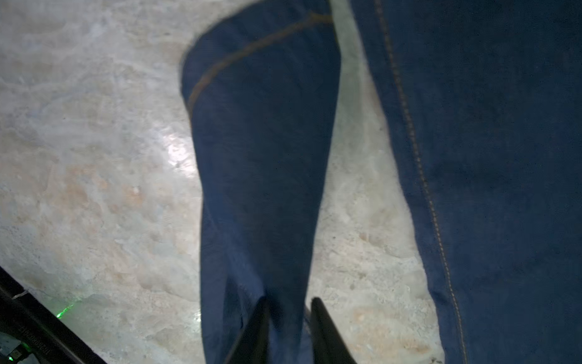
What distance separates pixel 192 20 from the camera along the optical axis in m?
0.125

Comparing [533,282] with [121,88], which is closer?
[121,88]

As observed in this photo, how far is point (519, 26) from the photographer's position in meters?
0.126

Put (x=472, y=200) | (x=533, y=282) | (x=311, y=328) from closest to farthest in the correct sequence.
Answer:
(x=311, y=328), (x=472, y=200), (x=533, y=282)

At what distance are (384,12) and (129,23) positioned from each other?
0.491 feet

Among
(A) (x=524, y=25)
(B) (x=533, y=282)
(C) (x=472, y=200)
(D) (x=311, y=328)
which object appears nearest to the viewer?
(D) (x=311, y=328)

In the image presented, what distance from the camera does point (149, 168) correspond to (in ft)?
0.488

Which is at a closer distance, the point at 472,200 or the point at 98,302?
the point at 472,200

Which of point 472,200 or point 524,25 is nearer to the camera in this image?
point 524,25

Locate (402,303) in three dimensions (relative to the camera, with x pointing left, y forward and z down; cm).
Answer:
(-9.7, 18.4, 9.9)

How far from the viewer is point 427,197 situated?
15.6cm

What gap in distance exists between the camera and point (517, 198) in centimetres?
15.5

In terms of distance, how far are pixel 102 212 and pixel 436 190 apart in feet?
0.813

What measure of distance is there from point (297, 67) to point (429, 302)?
20.8 centimetres

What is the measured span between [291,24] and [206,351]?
0.824 ft

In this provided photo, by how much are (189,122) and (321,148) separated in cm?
8.8

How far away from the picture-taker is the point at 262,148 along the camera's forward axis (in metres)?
0.132

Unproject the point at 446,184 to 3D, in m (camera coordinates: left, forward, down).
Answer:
(-0.112, 0.153, 0.002)

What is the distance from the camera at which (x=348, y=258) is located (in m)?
0.171

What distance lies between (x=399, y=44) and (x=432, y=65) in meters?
0.024

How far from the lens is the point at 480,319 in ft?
0.613

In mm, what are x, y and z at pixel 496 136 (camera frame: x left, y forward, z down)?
(-138, 143, -28)

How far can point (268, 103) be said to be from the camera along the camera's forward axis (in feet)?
0.425
